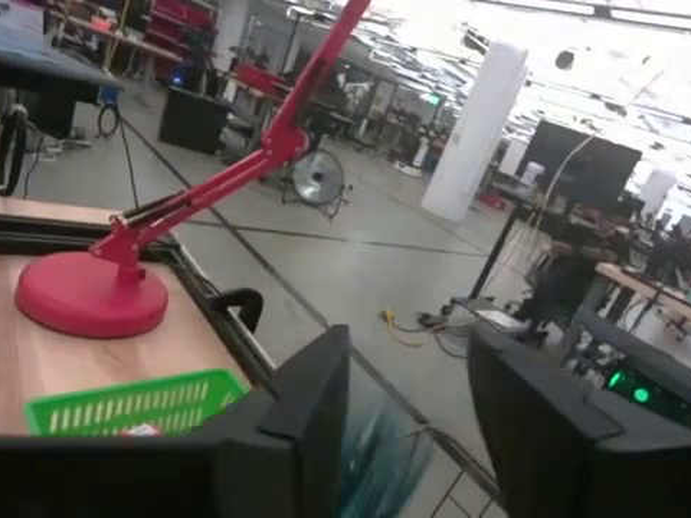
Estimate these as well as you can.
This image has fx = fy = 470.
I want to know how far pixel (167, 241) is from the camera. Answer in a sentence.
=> The range from the camera to pixel (167, 241) is 0.700 metres.
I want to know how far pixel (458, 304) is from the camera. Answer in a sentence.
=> The range from the camera to pixel (458, 304) is 3.287 metres.
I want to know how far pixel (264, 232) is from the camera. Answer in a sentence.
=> The range from the camera to pixel (264, 232) is 3.571 metres.
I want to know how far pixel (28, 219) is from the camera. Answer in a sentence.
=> The range from the camera to pixel (28, 219) is 0.627 metres.
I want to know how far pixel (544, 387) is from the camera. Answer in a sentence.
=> The range from the camera to pixel (544, 387) is 0.072 metres.
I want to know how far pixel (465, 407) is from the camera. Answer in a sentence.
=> The range from the camera to pixel (465, 407) is 2.305 metres.
